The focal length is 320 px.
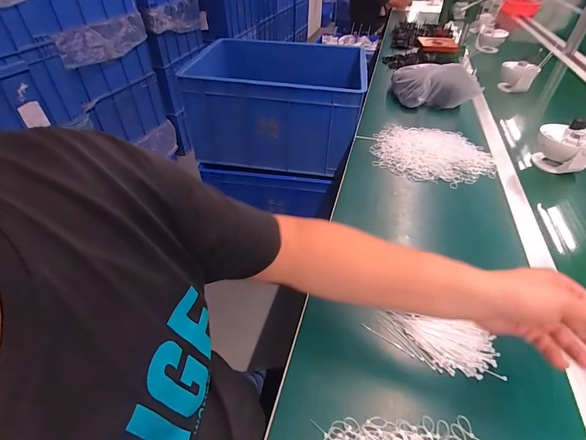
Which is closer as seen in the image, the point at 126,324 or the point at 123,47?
the point at 126,324

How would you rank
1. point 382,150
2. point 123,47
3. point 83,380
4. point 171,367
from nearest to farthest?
point 83,380 → point 171,367 → point 382,150 → point 123,47

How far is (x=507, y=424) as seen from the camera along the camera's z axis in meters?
0.423

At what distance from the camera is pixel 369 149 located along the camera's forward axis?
84.3 centimetres

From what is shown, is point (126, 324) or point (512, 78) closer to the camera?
point (126, 324)

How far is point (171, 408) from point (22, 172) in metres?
0.193

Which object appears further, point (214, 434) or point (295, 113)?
point (295, 113)

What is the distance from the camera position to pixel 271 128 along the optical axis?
98.2 centimetres

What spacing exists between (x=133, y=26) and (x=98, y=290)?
70.67 inches

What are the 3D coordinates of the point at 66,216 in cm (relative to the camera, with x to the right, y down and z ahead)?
(-14.0, -0.2, 19.9)

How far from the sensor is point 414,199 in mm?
677

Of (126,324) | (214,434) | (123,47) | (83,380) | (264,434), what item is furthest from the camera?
(123,47)

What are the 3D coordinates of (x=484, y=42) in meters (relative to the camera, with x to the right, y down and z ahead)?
(0.919, -0.851, 1.549)

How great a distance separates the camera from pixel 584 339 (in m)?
0.345

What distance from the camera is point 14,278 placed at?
0.166 m

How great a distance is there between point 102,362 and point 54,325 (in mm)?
37

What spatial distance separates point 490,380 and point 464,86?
0.819 metres

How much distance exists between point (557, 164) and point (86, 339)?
998 millimetres

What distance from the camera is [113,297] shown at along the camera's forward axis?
0.209 metres

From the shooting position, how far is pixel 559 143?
0.728 m

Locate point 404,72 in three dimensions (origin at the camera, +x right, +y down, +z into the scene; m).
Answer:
(0.380, -0.503, 1.102)

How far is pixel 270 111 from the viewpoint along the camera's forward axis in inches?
36.98

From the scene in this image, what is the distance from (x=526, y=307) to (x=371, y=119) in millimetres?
931
